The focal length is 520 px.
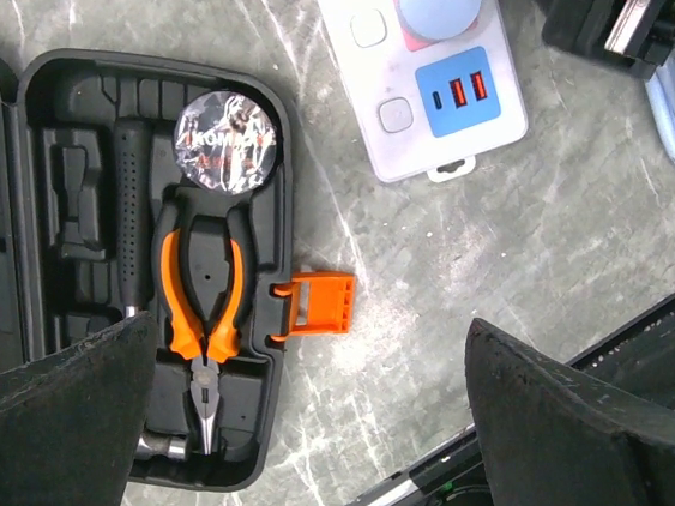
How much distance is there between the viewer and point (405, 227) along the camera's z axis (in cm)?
30.0

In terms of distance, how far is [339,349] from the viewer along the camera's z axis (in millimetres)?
325

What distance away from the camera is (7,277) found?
0.970ft

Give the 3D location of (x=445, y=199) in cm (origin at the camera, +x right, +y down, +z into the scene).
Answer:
(6.1, -3.0, 29.4)

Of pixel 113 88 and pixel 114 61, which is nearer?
pixel 114 61

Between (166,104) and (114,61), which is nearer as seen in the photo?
(114,61)

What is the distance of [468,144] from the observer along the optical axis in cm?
25.5

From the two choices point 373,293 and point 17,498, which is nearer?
point 17,498

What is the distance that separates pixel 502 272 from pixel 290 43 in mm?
175

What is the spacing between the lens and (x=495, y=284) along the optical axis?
30.6 cm

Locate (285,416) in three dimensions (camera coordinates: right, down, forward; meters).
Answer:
(-0.034, 0.109, 0.341)

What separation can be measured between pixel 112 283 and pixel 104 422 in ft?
0.695

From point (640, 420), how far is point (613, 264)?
0.249m

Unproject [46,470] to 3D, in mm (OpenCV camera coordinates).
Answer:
(-51, 38, 89)

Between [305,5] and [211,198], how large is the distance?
4.46 inches

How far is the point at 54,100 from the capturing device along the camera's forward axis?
0.275m

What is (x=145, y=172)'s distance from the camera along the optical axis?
280 mm

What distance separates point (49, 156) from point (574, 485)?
0.286 metres

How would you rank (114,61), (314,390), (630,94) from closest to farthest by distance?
(114,61)
(630,94)
(314,390)

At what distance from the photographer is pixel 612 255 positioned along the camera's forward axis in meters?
0.297

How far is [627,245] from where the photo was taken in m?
0.295

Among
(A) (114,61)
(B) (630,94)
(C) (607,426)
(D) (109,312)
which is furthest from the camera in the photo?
(D) (109,312)

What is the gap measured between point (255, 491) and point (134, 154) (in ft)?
0.793
